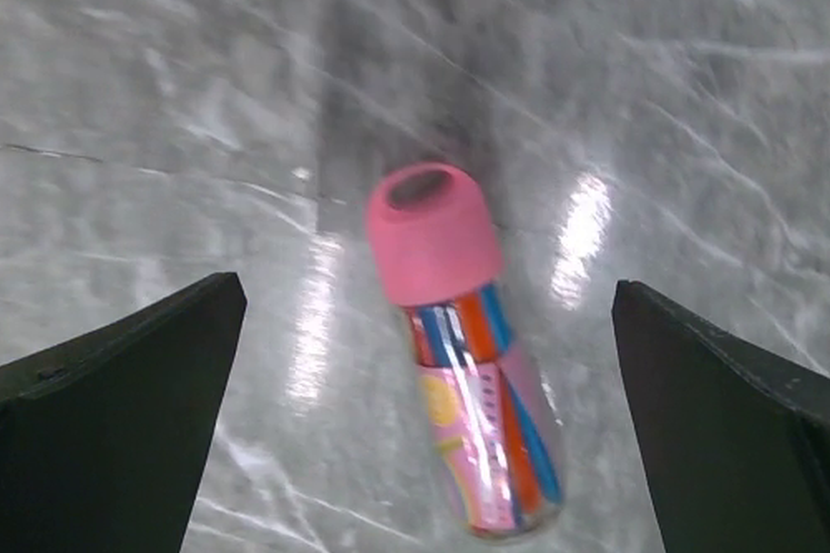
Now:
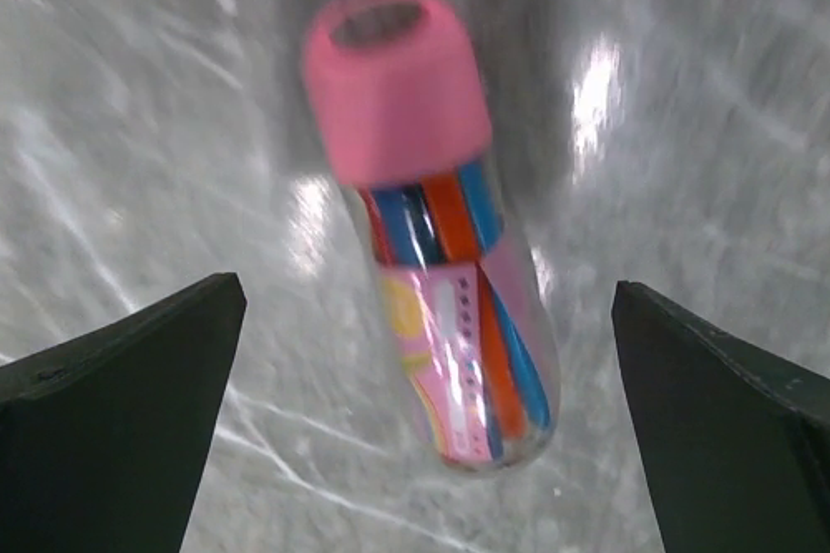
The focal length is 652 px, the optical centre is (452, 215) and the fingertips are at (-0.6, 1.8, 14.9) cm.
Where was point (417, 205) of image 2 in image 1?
[448, 319]
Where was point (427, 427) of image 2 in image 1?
[460, 500]
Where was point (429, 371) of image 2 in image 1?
[460, 451]
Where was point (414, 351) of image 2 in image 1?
[447, 436]
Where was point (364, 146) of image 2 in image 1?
[412, 276]
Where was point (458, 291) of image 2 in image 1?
[483, 385]
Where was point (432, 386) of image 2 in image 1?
[464, 464]
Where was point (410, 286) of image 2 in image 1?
[445, 382]
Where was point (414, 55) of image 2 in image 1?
[447, 210]
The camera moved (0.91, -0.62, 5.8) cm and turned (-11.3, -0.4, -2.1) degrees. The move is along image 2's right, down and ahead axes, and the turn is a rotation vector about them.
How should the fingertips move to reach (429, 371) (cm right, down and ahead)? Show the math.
In image 1: (460, 451)
Lens distortion: small
Without the rotation = (460, 451) rotated by (11.3, 0.4, 2.1) degrees = (458, 314)
Disparity in y = 314 − 371 = -57 px
Pixels from centre = 314 − 215 = 99 px
Depth = (focal length × move down − pixels from centre × move ahead) ÷ disparity = (652 × (-0.62) − 99 × 5.8) ÷ (-57) = (-404.24 − 574.2) ÷ (-57) = -978.44 ÷ (-57) = 17.2 cm
Right of the camera = (x − centre x) × depth ÷ focal length = (429 − 452) × 17.2 ÷ 652 = -0.6 cm
Down from the camera = (y − centre y) × depth ÷ focal length = (371 − 215) × 17.2 ÷ 652 = 4.1 cm
From the fingertips = (right, down, depth) − fingertips = (-0.6, 4.1, 17.2) − (-0.6, 1.8, 14.9) = (0.0, 2.3, 2.3) cm
Is that point where the fingertips would close? no
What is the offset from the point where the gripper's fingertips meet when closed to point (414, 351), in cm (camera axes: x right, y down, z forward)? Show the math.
In image 1: (447, 436)
Lens distortion: small
Without the rotation = (447, 436) rotated by (11.3, 0.4, 2.1) degrees = (446, 300)
Disparity in y = 300 − 351 = -51 px
Pixels from centre = 300 − 215 = 85 px
Depth = (focal length × move down − pixels from centre × move ahead) ÷ disparity = (652 × (-0.62) − 85 × 5.8) ÷ (-51) = (-404.24 − 493) ÷ (-51) = -897.24 ÷ (-51) = 17.6 cm
Right of the camera = (x − centre x) × depth ÷ focal length = (414 − 452) × 17.6 ÷ 652 = -1.0 cm
Down from the camera = (y − centre y) × depth ÷ focal length = (351 − 215) × 17.6 ÷ 652 = 3.7 cm
From the fingertips = (right, down, depth) − fingertips = (-1.0, 3.7, 17.6) − (-0.6, 1.8, 14.9) = (-0.4, 1.9, 2.7) cm
Is that point where the fingertips would close? no
